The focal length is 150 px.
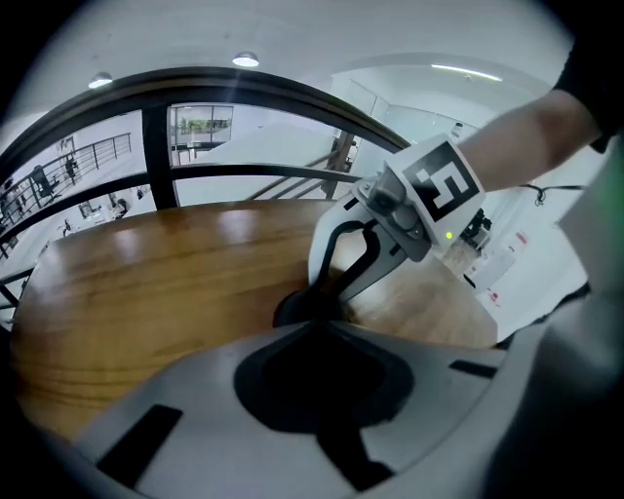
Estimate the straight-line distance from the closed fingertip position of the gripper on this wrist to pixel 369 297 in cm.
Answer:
11.4

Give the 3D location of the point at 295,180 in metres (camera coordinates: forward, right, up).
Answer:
(1.939, -0.254, 0.956)

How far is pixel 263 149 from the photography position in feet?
4.897

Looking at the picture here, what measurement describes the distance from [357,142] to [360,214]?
428.4 centimetres

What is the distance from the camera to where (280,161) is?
1.704 metres

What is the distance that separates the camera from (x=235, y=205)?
0.289m

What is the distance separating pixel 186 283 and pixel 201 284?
0.020 meters

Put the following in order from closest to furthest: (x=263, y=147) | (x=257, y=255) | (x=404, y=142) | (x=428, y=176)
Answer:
(x=428, y=176) → (x=257, y=255) → (x=404, y=142) → (x=263, y=147)

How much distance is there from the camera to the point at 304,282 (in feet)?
0.630

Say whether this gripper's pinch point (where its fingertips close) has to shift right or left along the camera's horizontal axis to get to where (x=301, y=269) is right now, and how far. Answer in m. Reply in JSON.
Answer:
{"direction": "left", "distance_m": 0.025}

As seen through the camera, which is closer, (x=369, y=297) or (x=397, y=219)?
(x=397, y=219)

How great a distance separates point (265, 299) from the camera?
0.159 m

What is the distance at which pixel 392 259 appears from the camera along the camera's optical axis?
13.7cm

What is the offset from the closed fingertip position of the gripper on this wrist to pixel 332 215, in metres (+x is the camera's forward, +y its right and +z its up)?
(0.033, 0.011, 0.086)

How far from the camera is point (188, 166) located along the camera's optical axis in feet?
0.868

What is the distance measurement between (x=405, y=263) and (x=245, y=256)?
309mm

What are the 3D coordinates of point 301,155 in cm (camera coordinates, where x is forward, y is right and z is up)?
(182.8, -17.1, 129.4)

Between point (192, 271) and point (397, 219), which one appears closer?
point (397, 219)

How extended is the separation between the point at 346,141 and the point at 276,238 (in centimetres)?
232.7

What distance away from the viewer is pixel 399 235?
13.1cm

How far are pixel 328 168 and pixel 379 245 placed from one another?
8.021 feet

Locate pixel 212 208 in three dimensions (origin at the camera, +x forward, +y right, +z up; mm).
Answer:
(263, -210, 85)

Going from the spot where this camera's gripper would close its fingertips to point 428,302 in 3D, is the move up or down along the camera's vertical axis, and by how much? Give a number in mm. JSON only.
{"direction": "down", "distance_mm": 44}

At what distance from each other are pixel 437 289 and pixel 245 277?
35.7cm

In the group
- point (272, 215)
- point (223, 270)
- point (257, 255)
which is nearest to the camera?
point (223, 270)

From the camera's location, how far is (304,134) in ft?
5.492

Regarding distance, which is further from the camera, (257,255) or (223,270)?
(257,255)
